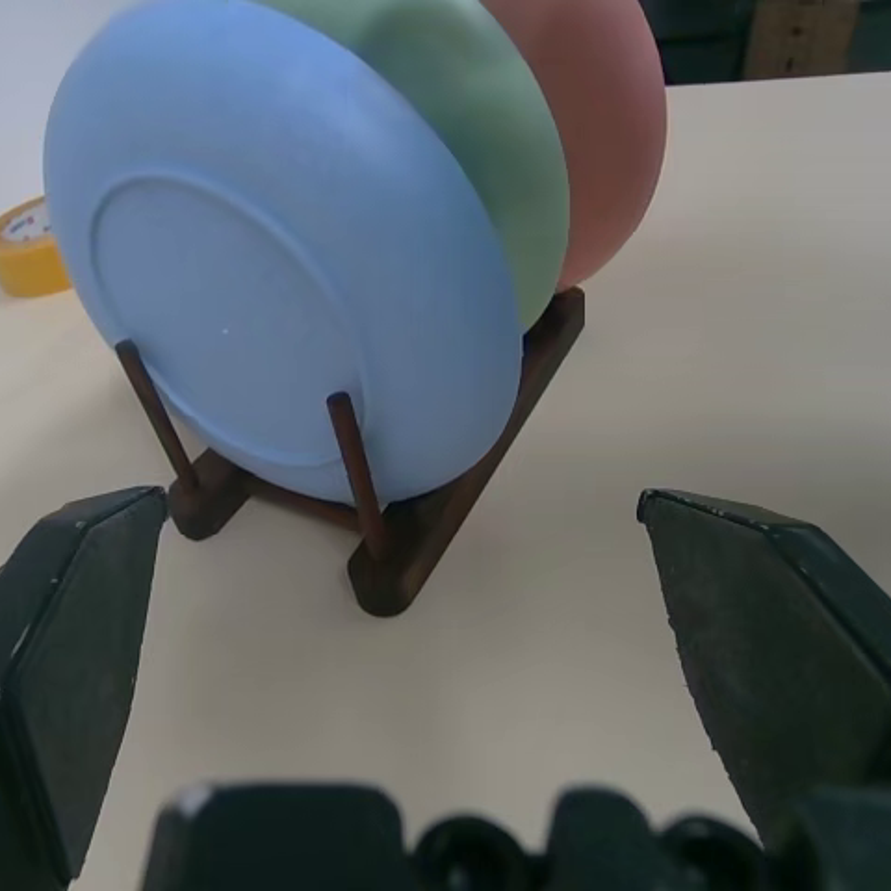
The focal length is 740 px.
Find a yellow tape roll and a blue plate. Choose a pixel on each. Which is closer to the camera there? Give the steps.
Yellow tape roll: pixel (19, 249), depth ~ 51.0 cm
Blue plate: pixel (266, 221), depth ~ 18.4 cm
Compare the depths: 18.4 < 51.0
Closer to the camera: blue plate
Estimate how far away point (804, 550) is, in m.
0.074
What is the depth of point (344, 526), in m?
0.297
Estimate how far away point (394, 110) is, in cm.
17.1
